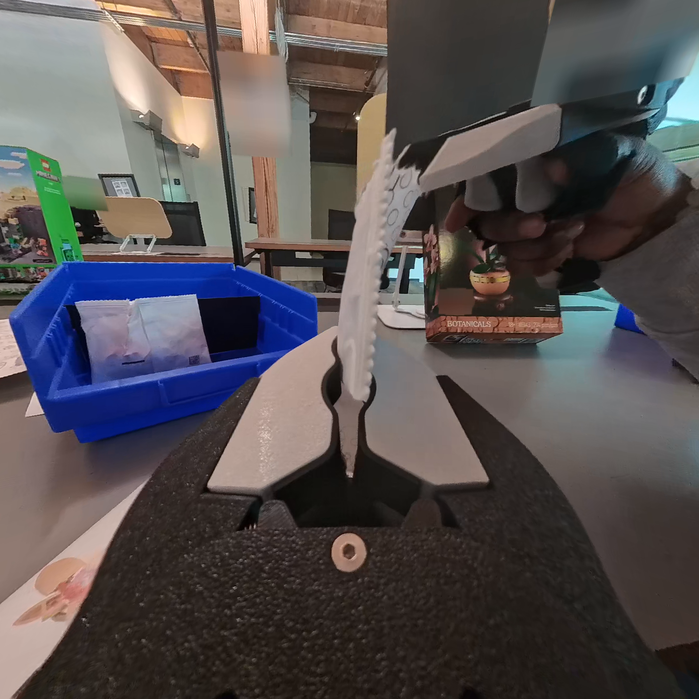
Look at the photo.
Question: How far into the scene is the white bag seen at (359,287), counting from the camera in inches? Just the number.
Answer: 3.3

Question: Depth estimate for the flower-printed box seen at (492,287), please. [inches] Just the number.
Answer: 17.2

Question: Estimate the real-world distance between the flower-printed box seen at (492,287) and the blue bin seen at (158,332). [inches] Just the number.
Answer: 17.2

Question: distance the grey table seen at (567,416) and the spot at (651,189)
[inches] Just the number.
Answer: 8.4

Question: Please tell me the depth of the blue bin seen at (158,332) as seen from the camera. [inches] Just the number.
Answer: 12.0

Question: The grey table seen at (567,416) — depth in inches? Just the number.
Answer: 11.7

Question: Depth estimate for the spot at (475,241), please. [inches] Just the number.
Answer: 17.4

